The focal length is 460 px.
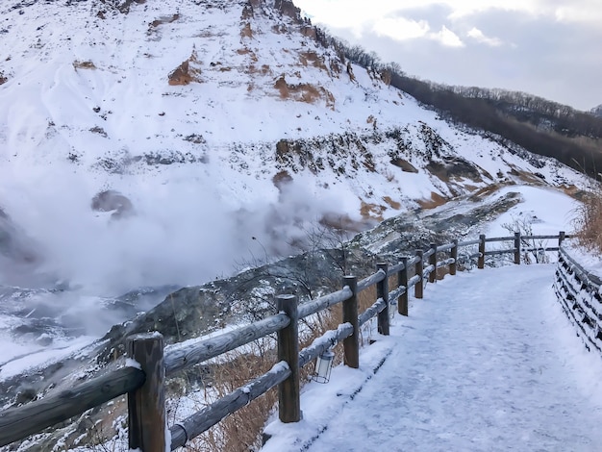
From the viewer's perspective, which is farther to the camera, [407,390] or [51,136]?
[51,136]

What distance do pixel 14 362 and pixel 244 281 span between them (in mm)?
6386

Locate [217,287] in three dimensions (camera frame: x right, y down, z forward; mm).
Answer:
(-2497, 1833, 13664)

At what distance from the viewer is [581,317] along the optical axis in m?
5.83

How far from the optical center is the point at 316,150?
33312mm

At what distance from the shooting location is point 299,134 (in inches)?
1340

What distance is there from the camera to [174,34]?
4003cm

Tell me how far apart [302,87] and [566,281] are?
32927mm

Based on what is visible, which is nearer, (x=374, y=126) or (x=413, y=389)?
(x=413, y=389)

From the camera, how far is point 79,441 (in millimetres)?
7219

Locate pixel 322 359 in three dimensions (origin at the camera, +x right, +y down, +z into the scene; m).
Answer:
(0.22, 1.35, 4.63)

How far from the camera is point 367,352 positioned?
230 inches

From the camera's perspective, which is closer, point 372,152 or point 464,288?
point 464,288

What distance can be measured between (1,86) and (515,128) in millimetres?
69856

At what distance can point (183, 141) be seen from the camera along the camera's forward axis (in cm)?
2919

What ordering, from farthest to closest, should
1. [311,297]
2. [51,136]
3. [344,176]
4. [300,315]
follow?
[344,176] > [51,136] > [311,297] > [300,315]

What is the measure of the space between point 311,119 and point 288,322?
3405 cm

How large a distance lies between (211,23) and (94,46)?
10.4 m

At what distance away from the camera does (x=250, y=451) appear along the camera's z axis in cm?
359

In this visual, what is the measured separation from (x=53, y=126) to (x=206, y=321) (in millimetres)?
20721

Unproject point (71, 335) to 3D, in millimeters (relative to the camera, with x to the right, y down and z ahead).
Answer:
(-7051, 3355, 13992)

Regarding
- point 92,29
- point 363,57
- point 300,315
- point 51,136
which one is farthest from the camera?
point 363,57

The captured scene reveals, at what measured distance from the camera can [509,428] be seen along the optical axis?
3744mm
